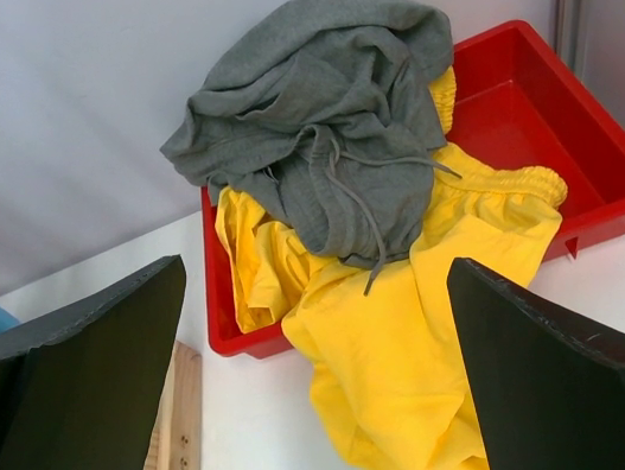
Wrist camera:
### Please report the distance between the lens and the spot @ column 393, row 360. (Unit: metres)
0.413m

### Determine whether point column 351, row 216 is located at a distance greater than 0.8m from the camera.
no

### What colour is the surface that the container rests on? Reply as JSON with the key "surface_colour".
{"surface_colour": "white"}

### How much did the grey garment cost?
Can't tell from the photo.

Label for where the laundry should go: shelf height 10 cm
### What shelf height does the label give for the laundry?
10 cm

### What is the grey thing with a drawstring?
A piece of clothing.

